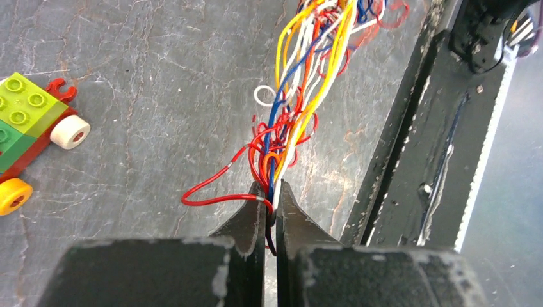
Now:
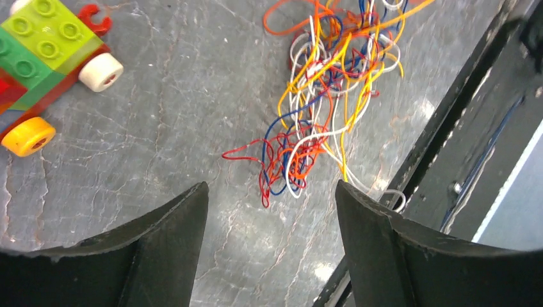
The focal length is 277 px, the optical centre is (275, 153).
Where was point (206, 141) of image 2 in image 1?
[172, 179]
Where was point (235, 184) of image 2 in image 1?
[205, 215]
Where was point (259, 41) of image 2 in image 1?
[209, 86]
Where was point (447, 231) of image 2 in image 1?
[427, 233]
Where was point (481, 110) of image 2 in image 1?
[431, 113]
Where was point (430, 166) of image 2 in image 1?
[395, 172]
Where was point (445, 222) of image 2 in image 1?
[424, 224]
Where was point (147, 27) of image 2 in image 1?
[110, 90]
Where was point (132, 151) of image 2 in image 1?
[104, 198]
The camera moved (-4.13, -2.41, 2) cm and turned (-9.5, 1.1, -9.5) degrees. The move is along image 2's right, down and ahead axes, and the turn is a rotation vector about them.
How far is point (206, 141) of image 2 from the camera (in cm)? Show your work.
Same point in image 1: (172, 179)
Lens distortion: small
With the camera's turn undone = (172, 179) rotated by (9.5, -1.1, 9.5) degrees = (166, 115)
Shift in x = 166 − 206 = -40 px
Pixels from centre = 166 − 275 = -109 px
Depth = (focal length × move right − pixels from centre × move ahead) / shift = (277 × (-4.13) − (-109) × 2) / (-40) = (-1144.01 − (-218)) / (-40) = -926.01 / (-40) = 23.2 cm
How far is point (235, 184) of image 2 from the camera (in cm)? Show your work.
Same point in image 1: (205, 215)
Lens distortion: small
With the camera's turn undone = (205, 215) rotated by (9.5, -1.1, 9.5) degrees = (195, 156)
Shift in x = 195 − 235 = -40 px
Pixels from centre = 195 − 275 = -80 px
Depth = (focal length × move right − pixels from centre × move ahead) / shift = (277 × (-4.13) − (-80) × 2) / (-40) = (-1144.01 − (-160)) / (-40) = -984.01 / (-40) = 24.6 cm
